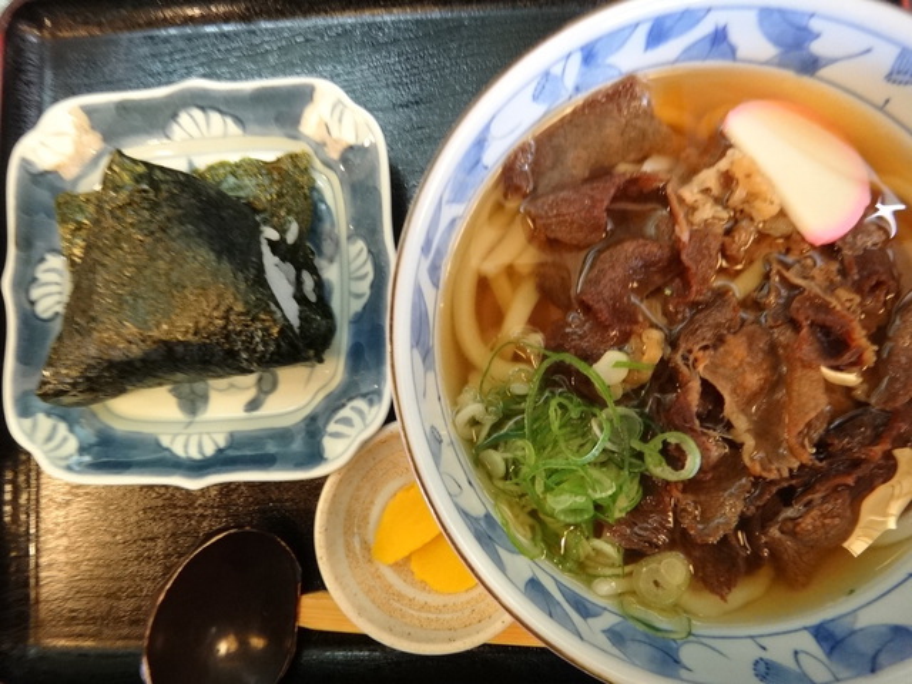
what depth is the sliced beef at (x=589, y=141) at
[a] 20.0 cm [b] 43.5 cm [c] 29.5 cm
c

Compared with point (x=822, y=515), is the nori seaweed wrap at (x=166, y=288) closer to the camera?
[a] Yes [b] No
b

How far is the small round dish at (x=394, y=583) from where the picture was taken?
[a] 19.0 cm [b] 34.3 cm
b

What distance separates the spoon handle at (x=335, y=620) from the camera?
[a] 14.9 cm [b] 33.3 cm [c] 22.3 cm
b

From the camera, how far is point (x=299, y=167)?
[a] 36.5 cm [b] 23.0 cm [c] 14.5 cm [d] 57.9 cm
a

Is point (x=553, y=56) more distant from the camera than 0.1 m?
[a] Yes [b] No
a

